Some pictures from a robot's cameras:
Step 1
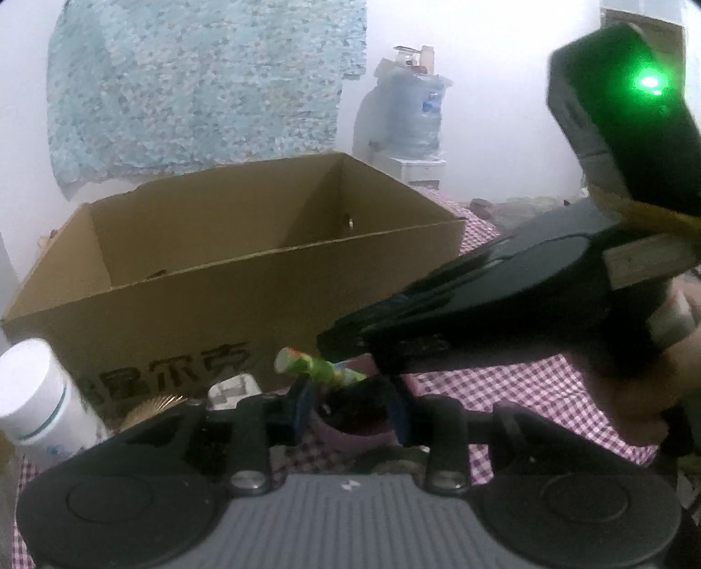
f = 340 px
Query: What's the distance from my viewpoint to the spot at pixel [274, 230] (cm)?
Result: 39.6 cm
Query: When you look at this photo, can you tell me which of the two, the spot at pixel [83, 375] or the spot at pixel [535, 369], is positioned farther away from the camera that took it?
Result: The spot at pixel [535, 369]
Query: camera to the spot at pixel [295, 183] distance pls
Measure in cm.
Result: 37.6 cm
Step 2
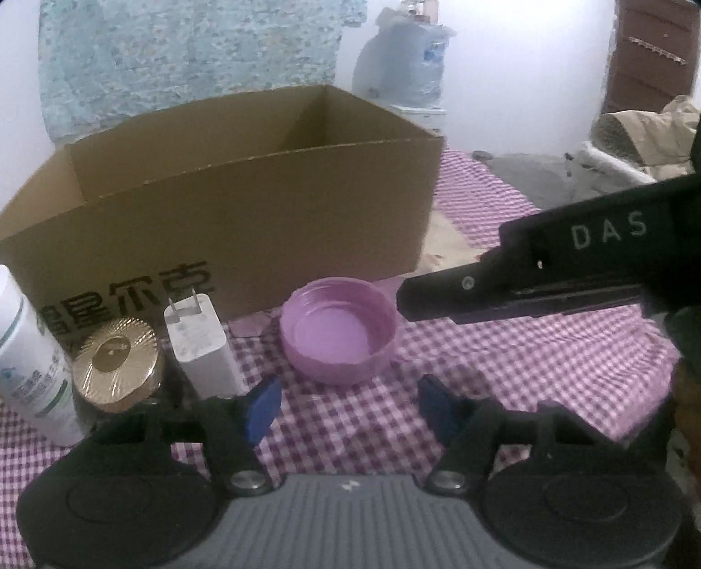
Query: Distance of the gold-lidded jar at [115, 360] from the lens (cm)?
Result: 14.8 cm
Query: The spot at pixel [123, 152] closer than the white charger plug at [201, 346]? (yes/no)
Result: No
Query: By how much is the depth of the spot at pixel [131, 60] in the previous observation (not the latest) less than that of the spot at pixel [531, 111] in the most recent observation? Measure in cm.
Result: 88.8 cm
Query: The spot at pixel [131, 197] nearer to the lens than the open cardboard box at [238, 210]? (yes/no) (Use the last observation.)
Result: Yes
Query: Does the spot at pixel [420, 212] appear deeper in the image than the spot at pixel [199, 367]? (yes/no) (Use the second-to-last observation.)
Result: Yes
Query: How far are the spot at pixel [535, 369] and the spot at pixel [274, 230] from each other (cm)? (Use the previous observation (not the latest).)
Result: 32.3 cm
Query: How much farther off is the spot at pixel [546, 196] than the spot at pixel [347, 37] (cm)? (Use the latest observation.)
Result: 44.0 cm
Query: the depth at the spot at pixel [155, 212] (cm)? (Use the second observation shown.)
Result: 15.0 cm
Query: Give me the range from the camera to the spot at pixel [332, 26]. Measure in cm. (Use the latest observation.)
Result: 113.2 cm
